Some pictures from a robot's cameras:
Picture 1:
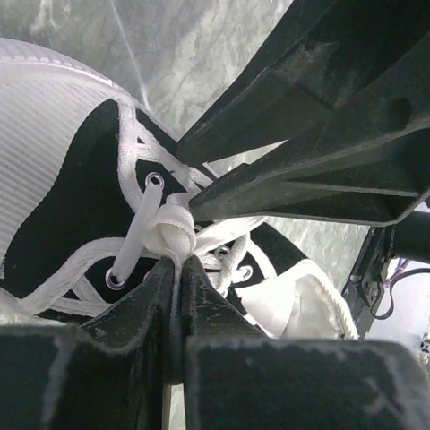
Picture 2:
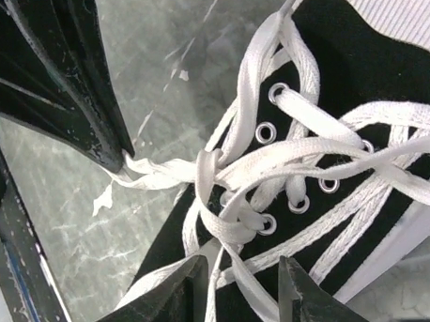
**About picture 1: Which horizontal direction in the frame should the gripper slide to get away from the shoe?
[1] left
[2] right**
2

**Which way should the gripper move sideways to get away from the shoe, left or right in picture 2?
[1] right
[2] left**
2

